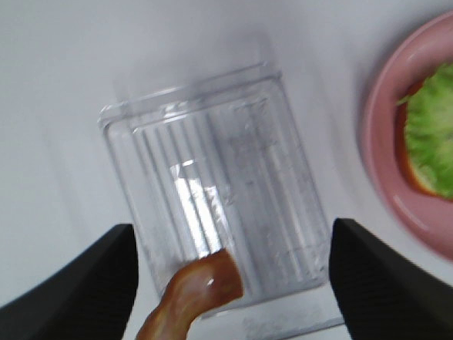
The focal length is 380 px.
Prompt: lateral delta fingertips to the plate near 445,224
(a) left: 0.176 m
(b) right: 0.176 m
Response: b

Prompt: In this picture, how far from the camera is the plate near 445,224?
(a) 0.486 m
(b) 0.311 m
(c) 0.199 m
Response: b

